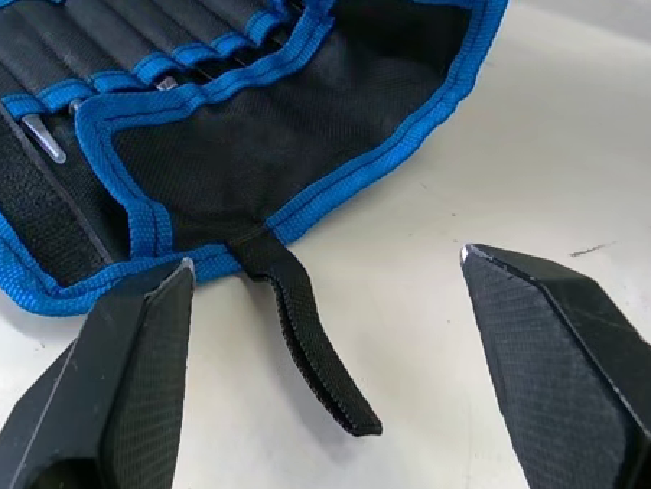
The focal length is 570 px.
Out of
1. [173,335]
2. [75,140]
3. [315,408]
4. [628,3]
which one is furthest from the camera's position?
[628,3]

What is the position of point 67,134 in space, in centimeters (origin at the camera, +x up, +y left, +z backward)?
(3.3, 7.9, -16.5)

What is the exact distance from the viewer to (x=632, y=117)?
0.255m

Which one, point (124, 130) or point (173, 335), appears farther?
point (124, 130)

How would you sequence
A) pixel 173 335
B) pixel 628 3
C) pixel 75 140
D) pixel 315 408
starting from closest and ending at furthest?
1. pixel 173 335
2. pixel 315 408
3. pixel 75 140
4. pixel 628 3

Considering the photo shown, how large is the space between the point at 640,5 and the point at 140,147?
0.318 metres

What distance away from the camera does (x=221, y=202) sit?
16.4 cm

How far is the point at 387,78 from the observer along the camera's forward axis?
0.197 meters

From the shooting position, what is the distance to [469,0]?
17.8 cm

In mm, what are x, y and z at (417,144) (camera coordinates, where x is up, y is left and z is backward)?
(33, -30, -187)

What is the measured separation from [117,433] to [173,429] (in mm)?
24

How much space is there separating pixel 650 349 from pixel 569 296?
11mm

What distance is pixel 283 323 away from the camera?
14.1 cm

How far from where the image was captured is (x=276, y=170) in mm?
176

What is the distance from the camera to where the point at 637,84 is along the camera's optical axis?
0.276m

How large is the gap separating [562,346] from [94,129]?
0.137m

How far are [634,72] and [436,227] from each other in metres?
0.175

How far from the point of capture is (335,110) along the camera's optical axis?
192 millimetres

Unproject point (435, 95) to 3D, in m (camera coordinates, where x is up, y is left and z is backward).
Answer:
(0.050, -0.036, -0.191)

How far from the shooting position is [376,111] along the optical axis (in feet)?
0.630

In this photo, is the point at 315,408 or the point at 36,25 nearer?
the point at 315,408

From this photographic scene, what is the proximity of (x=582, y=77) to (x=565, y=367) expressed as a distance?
23.8 centimetres
